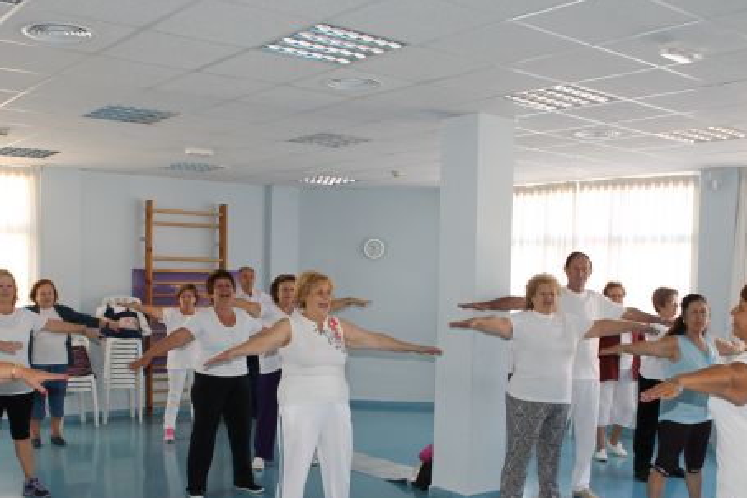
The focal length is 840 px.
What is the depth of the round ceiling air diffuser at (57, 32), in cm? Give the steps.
Opposite edges: (21, 29), (93, 35)
Real size ~ 36.0 cm
Size in pixels = sqrt((93 - 21)**2 + (35 - 29)**2) = 72 px
Distance from the camera = focal length * real size / size in pixels = 840 * 36.0 / 72 = 420.0 cm
